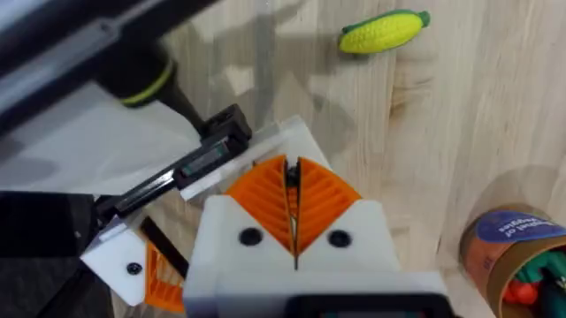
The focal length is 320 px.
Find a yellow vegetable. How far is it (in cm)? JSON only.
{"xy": [385, 31], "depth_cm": 32.1}
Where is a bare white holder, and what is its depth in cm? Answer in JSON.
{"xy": [265, 146], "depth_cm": 18.9}
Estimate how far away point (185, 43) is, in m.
0.35
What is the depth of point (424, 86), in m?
0.37
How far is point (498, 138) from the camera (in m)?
0.40
